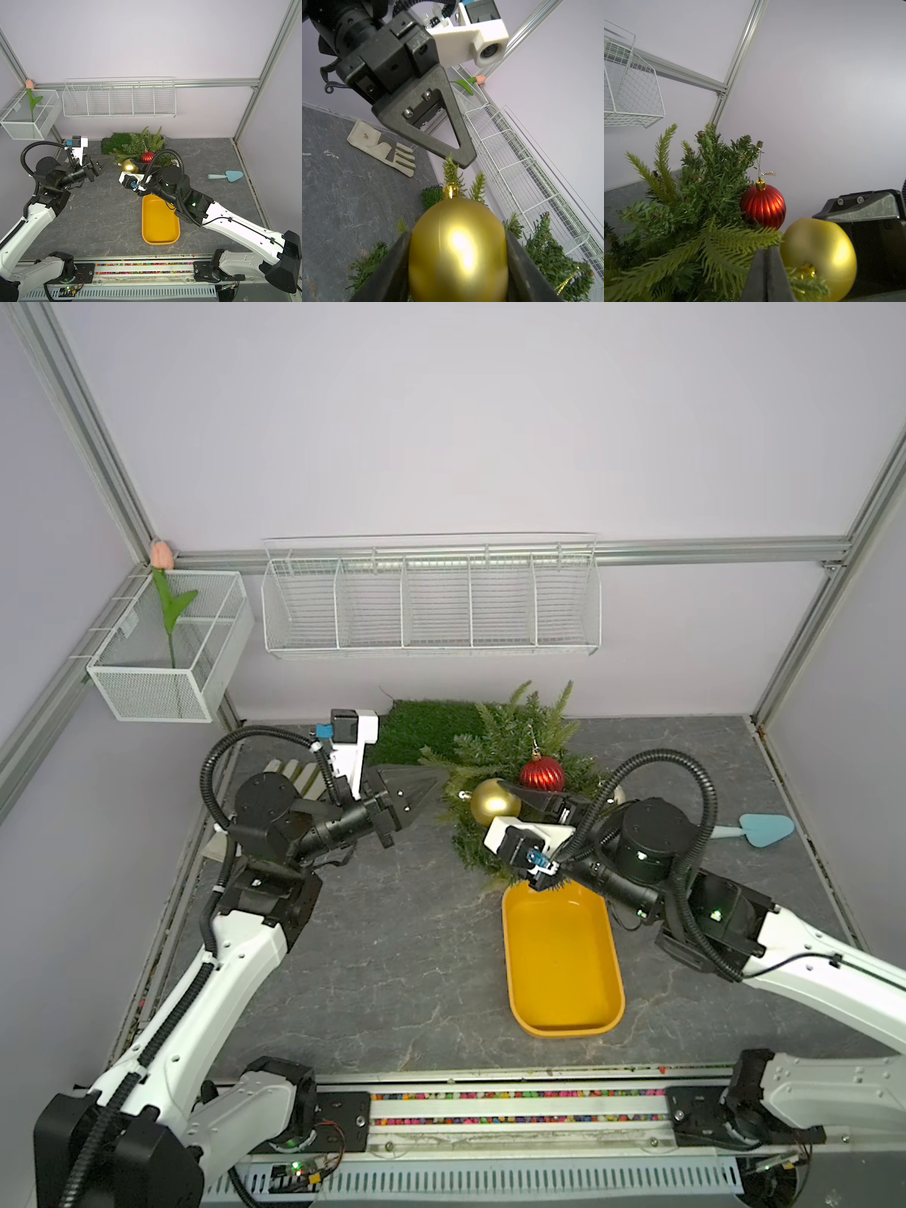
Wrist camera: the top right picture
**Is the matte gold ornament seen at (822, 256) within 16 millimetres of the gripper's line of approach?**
no

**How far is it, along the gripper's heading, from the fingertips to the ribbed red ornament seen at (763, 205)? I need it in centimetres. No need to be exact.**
9

